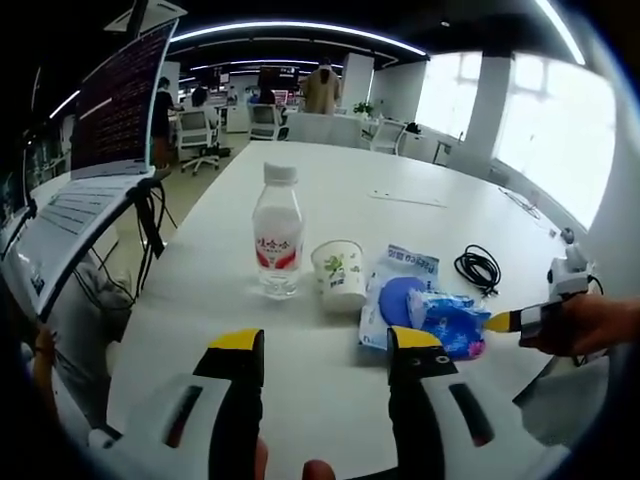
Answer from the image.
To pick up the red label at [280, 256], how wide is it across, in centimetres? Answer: 4.5 centimetres
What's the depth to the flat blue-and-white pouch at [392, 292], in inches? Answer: 11.2 inches
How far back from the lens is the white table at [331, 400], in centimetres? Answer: 16.9 centimetres
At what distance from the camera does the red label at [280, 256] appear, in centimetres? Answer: 21.4 centimetres
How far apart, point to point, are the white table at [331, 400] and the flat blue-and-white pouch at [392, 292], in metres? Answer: 0.171 metres
